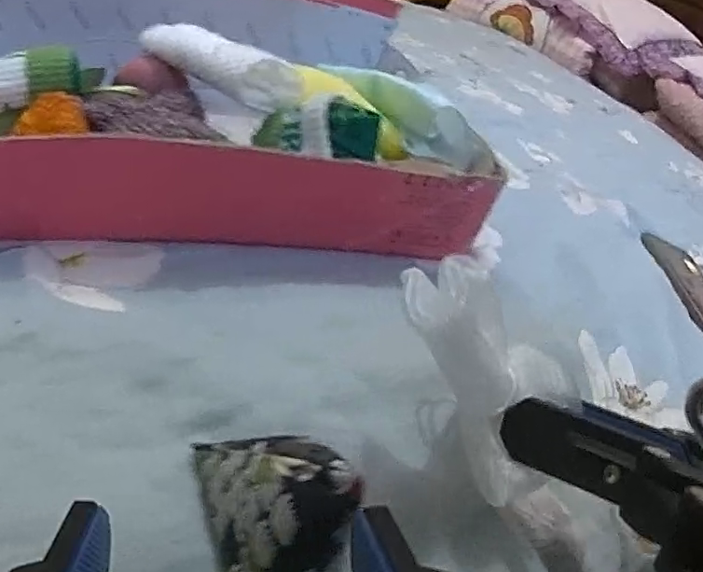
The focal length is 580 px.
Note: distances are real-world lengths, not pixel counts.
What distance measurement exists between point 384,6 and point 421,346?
0.239 metres

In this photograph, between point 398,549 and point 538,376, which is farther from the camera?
point 538,376

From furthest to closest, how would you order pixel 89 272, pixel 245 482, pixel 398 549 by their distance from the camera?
1. pixel 89 272
2. pixel 245 482
3. pixel 398 549

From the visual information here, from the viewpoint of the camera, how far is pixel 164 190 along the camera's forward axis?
0.207 metres

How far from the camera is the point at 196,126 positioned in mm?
234

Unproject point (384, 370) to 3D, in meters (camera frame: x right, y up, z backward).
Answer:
(0.012, -0.031, -0.208)

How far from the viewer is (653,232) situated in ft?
1.643

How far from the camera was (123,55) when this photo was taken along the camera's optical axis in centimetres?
31.7

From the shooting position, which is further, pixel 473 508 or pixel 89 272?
pixel 89 272

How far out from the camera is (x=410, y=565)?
9.3 centimetres

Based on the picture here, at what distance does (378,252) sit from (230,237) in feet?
0.239

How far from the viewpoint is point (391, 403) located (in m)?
0.197

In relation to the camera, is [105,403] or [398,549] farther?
[105,403]

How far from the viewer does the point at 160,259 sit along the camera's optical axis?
216 millimetres

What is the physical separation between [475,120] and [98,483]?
19.80 inches

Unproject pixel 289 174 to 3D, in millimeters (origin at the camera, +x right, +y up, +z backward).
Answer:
(-23, 44, -221)

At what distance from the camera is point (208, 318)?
0.199 meters

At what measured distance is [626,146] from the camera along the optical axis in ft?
2.632

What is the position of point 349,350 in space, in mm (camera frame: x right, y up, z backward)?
(-1, -24, -211)

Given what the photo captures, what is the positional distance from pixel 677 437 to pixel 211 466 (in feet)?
0.456

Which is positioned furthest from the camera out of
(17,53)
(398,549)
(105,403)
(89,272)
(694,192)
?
(694,192)

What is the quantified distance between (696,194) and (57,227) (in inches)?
34.40

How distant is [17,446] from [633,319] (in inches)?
12.49
